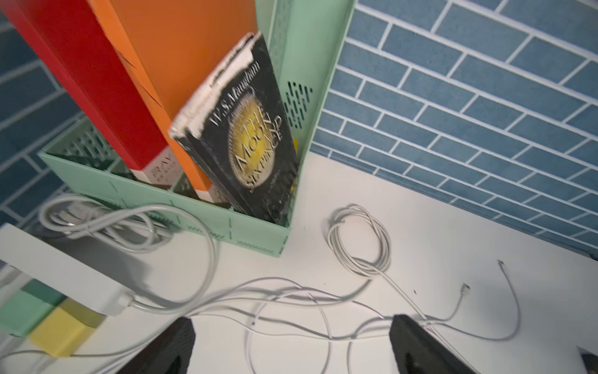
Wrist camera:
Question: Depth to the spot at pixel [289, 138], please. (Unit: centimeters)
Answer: 34.4 cm

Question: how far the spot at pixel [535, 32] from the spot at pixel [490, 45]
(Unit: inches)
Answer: 2.0 in

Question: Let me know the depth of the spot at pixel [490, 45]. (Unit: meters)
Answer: 0.319 m

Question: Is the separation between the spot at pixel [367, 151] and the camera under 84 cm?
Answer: Yes

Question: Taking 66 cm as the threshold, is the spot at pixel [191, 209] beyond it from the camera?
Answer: No

